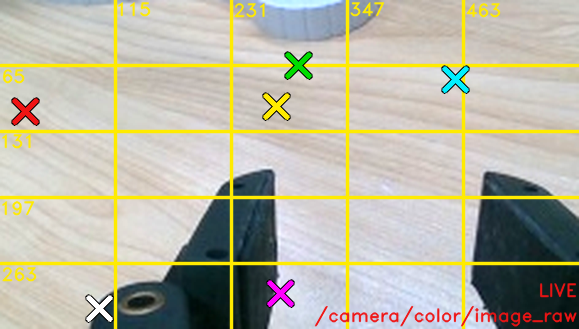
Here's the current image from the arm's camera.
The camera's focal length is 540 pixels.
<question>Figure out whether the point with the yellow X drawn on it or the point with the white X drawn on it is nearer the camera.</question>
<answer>The point with the white X drawn on it.</answer>
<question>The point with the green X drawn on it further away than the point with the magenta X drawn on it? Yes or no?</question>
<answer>Yes.</answer>
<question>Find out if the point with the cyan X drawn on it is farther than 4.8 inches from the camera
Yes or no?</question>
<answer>Yes.</answer>
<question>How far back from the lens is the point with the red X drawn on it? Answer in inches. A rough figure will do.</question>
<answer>9 inches.</answer>
